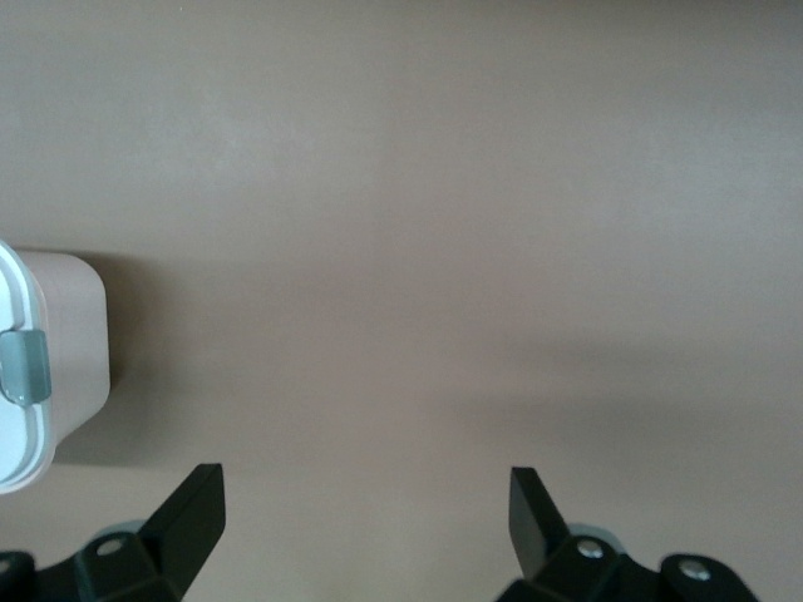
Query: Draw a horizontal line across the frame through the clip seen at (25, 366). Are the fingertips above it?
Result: No
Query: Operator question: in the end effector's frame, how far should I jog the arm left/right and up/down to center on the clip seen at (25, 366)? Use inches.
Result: Left: 12.2 inches and down: 0.9 inches
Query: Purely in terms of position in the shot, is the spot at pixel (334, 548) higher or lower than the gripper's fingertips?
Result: Lower
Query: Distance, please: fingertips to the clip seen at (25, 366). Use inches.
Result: About 15.7 inches
